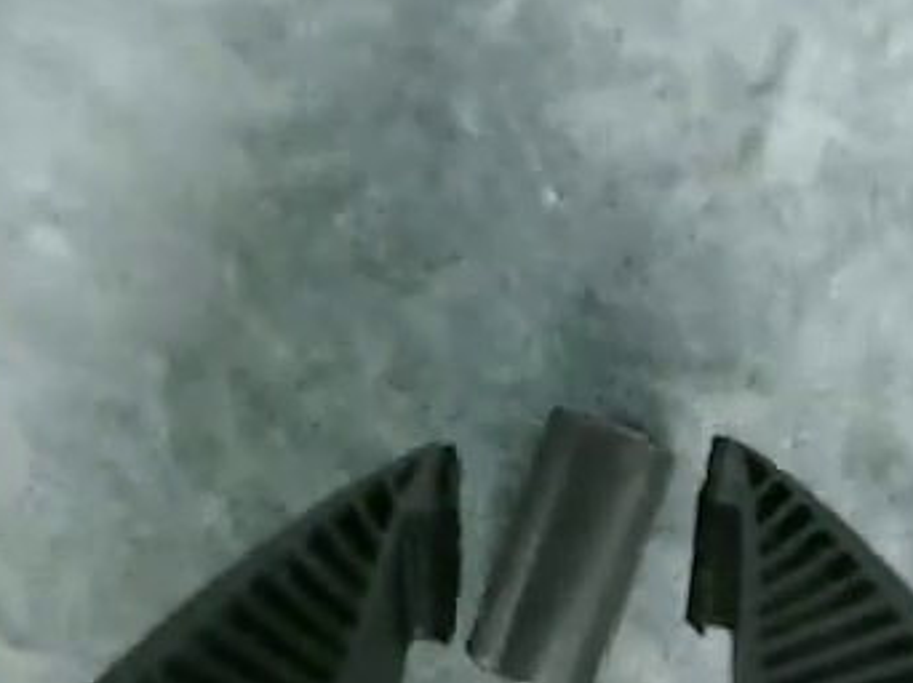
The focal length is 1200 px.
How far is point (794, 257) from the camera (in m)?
0.166
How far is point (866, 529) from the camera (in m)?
0.156
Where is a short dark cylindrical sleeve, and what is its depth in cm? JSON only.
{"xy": [567, 556], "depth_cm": 15.1}
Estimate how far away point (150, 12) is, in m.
0.196
